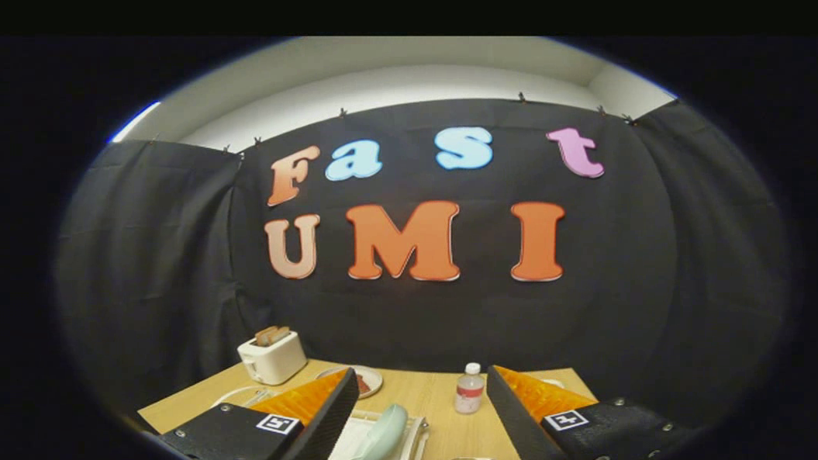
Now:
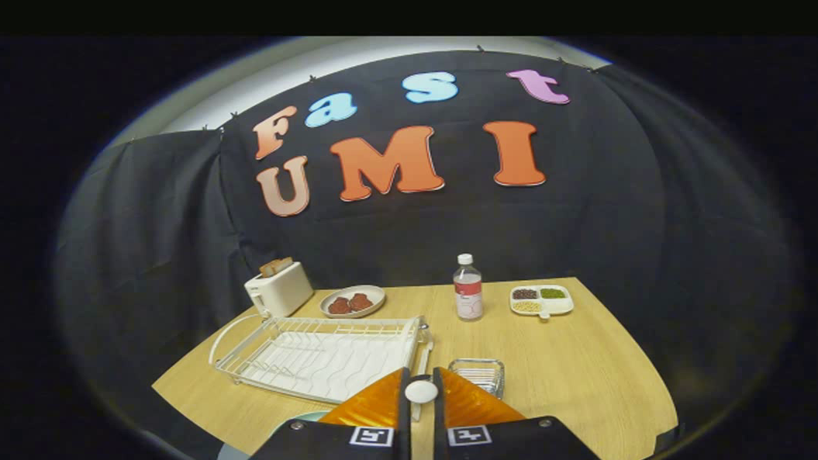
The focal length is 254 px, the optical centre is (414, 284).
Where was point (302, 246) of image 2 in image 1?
[300, 312]
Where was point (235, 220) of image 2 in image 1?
[235, 266]
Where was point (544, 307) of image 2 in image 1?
hidden
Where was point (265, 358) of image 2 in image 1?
hidden
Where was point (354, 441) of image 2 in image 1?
on the gripper
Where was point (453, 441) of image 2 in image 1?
on the gripper
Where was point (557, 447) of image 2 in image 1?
on the gripper
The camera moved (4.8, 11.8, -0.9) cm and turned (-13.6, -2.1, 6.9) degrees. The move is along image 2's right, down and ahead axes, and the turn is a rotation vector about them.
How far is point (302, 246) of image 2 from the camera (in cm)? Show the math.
Match in image 1: (300, 312)
Lens distortion: too large to triangulate
Depth ≈ 88.3 cm
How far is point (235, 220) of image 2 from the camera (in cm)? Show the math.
Match in image 1: (235, 266)
Lens distortion: too large to triangulate
Depth ≈ 92.0 cm
